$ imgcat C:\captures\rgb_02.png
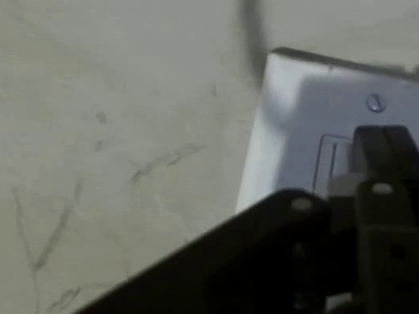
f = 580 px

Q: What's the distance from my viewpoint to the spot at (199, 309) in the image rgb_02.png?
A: 9.5 cm
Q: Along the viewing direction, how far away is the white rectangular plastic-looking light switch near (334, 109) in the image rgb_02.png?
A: 19.2 cm
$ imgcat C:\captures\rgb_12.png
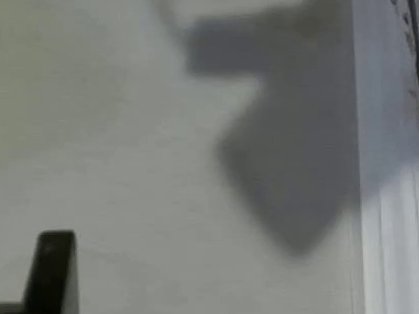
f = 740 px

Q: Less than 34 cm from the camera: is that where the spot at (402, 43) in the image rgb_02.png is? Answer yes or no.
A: yes
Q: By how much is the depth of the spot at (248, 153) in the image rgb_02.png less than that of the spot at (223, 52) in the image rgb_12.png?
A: 34.4 cm
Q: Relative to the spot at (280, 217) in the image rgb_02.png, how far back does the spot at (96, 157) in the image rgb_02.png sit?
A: 8.1 cm
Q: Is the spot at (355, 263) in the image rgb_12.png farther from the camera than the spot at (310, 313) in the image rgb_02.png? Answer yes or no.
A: yes
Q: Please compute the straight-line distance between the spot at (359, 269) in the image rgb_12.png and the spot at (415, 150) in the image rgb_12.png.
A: 12.2 cm
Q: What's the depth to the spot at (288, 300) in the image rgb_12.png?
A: 44.2 cm
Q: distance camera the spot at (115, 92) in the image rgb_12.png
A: 48.4 cm
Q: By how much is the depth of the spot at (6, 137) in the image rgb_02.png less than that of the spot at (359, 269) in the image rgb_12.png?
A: 27.4 cm
